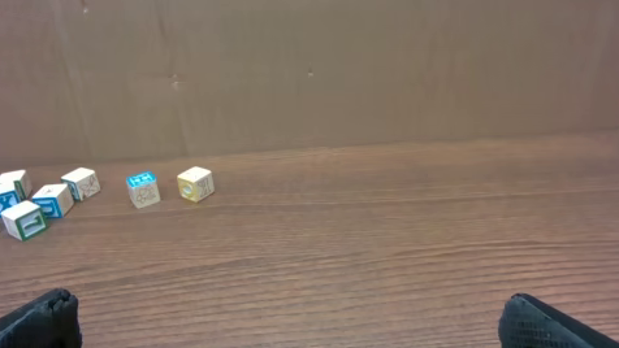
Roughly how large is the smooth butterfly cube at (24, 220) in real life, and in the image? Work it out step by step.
Actual span: about 4.0 cm
Edges: (17, 204), (32, 237)
Span in pixels = sqrt((32 - 17)^2 + (237 - 204)^2) = 36 px
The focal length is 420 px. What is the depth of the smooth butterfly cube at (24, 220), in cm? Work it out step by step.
Depth = focal length * actual span / span in pixels = 420 * 4.0 / 36 = 46.7 cm
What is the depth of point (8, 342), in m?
0.07
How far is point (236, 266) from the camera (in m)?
0.40
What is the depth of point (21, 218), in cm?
45.4
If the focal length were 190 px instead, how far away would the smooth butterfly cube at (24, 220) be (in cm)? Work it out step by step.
Depth = focal length * actual span / span in pixels = 190 * 4.0 / 36 = 21.1 cm
